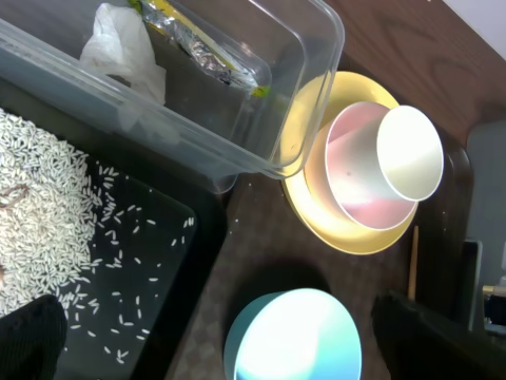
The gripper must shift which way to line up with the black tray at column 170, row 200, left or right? left
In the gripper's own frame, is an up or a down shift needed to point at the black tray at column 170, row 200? down
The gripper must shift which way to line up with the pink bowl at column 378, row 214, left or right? right
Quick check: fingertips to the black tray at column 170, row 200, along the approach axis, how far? 18 cm
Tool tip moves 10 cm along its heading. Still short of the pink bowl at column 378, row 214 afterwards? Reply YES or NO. YES
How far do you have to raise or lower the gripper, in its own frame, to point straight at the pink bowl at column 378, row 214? down: 8 cm
